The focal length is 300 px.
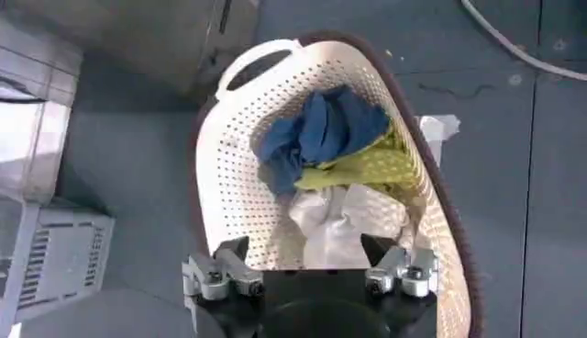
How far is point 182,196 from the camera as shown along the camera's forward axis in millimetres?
522

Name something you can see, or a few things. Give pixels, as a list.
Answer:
- white laundry basket [229, 185]
